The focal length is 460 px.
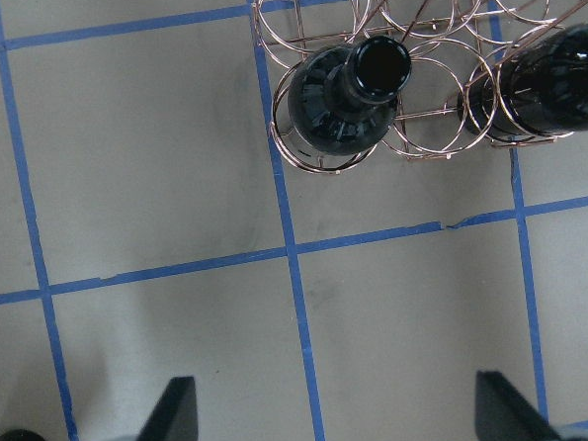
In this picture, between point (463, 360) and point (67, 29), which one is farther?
point (463, 360)

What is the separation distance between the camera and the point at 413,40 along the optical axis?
444 mm

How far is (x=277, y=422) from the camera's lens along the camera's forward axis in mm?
474

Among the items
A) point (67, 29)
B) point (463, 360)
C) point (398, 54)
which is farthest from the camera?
point (463, 360)

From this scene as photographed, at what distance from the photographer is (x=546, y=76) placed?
294 millimetres

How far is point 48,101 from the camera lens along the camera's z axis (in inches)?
17.29

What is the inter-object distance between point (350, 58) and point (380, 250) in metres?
0.290

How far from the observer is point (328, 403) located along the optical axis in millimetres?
474

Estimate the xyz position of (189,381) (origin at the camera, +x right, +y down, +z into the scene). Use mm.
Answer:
(-33, 50, 144)

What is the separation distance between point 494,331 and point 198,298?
1.009 feet

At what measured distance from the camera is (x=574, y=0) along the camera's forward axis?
0.449m

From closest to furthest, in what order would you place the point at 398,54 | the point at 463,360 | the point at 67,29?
the point at 398,54 → the point at 67,29 → the point at 463,360

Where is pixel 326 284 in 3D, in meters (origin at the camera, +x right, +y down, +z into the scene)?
(0.033, 0.065, 0.464)

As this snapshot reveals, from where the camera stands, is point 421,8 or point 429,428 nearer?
point 421,8

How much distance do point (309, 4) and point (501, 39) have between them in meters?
0.194

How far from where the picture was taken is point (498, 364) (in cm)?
47.8

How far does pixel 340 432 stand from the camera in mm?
477

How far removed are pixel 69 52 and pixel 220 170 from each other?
0.181 meters

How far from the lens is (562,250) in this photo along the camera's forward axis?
1.542 ft

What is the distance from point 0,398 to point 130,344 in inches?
5.55

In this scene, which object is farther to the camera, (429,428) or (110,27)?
(429,428)

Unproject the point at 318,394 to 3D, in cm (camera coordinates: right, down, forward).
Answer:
(2.5, 17.8, 47.3)

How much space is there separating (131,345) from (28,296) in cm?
11.2
